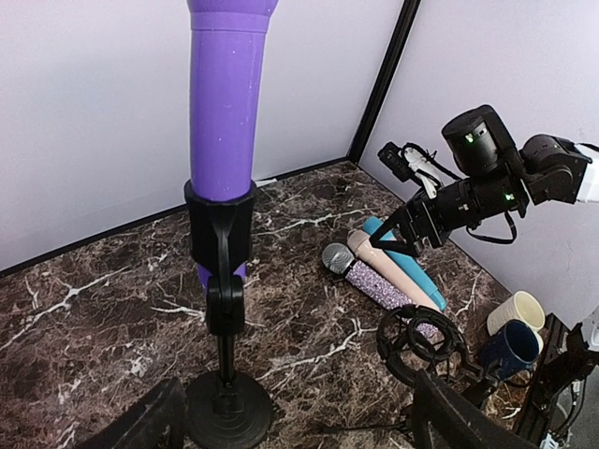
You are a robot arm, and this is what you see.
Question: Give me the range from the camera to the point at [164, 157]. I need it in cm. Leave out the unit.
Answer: 52.7

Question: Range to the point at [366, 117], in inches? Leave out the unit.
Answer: 33.8

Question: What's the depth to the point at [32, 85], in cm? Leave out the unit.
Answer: 29.4

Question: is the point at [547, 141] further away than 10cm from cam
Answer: Yes.

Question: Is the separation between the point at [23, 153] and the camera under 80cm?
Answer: Yes.

